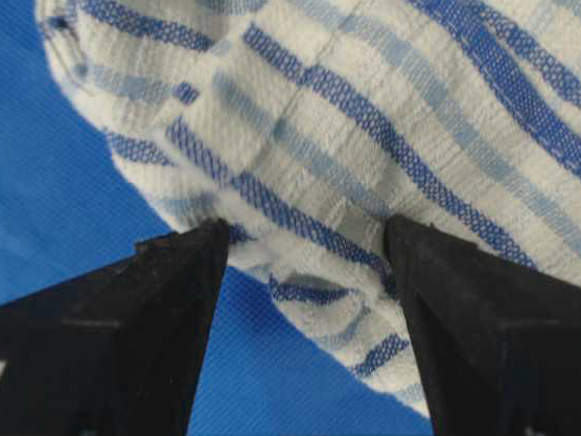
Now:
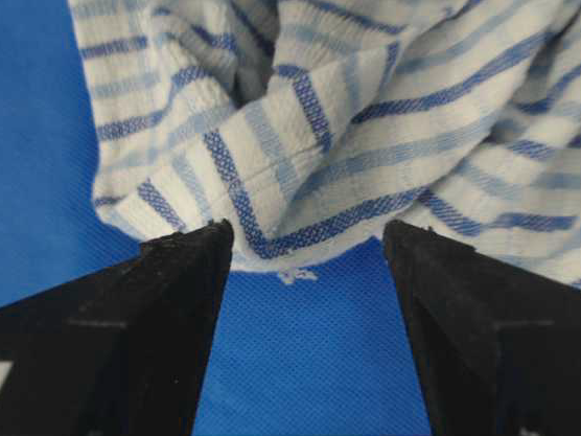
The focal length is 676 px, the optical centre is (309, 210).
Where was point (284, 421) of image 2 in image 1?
[65, 272]
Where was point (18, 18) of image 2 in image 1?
out of view
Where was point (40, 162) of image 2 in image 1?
out of view
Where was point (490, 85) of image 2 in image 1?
out of view
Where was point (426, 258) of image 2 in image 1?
on the gripper
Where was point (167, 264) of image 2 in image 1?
on the gripper
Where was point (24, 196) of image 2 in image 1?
out of view
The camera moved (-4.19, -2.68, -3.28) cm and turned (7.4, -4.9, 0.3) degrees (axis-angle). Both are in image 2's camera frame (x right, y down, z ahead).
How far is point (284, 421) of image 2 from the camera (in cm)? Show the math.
In image 1: (65, 272)
Lens distortion: small
Corrected for the turn = (65, 272) rotated by (-7.4, 4.9, -0.3) degrees = (125, 360)
Disparity in x = 125 - 284 = -159 px
Pixels from centre = 125 - 309 = -184 px
Depth = (focal length · move right - pixels from centre · move ahead) / disparity = (676 · (-4.19) - (-184) · (-3.28)) / (-159) = (-2832.44 - 603.52) / (-159) = -3435.96 / (-159) = 21.6 cm
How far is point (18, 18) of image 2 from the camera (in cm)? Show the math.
In image 1: out of view, so can't triangulate
Estimated depth ≈ 21.3 cm
